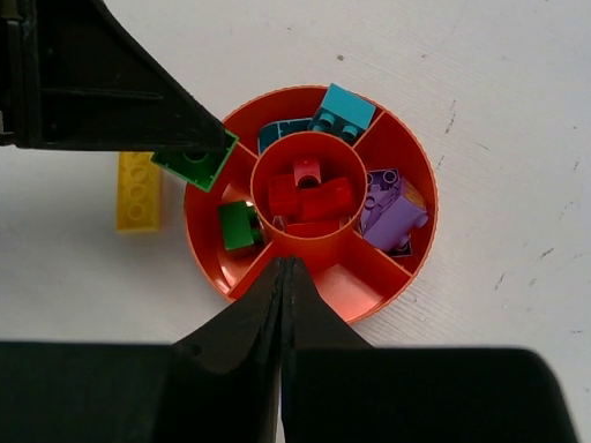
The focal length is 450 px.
**Is point (214, 269) nearer to the camera than point (466, 79), or the other way round?**
Point (214, 269).

**What's the z-distance of point (535, 332) from the camera? Answer in m.**
0.325 m.

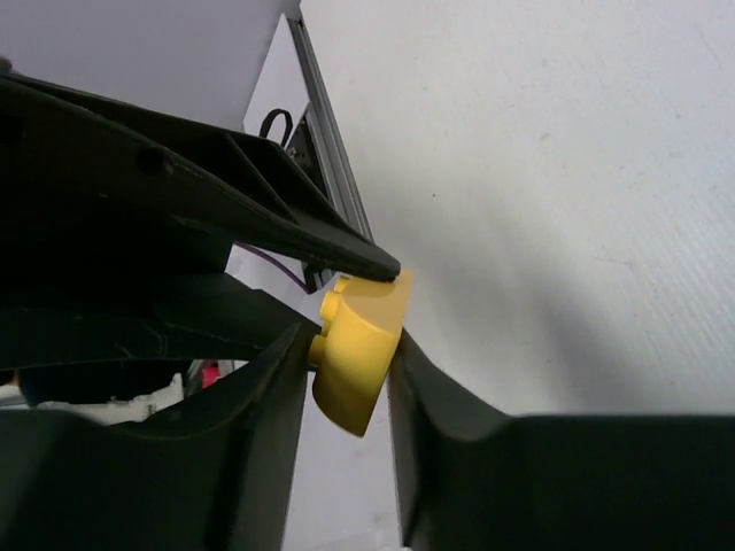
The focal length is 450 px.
**Is point (658, 82) nearer to the camera than point (526, 87), or the other way round?**
Point (658, 82).

**What's the z-distance of point (384, 530) from the camera? Answer in m.**
0.436 m.

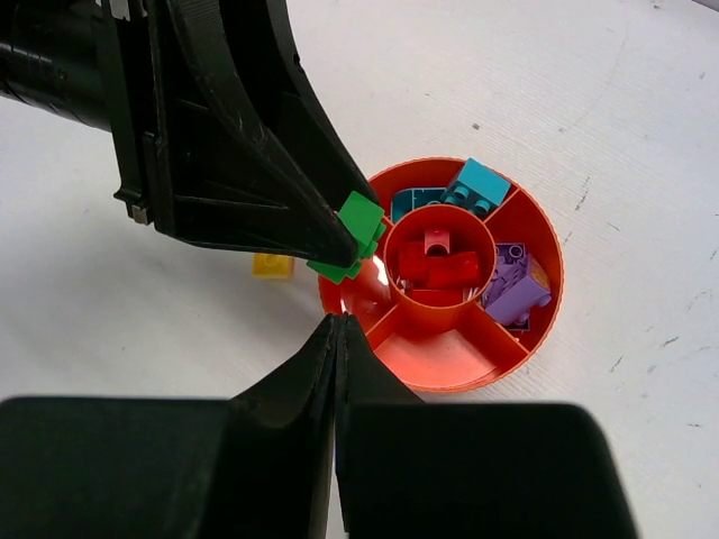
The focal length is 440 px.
**Is point (544, 271) nearer to the camera than point (229, 163), or the other way round?**
Point (229, 163).

**What's the z-distance of point (651, 510) from the camera? Answer in m.**
0.302 m.

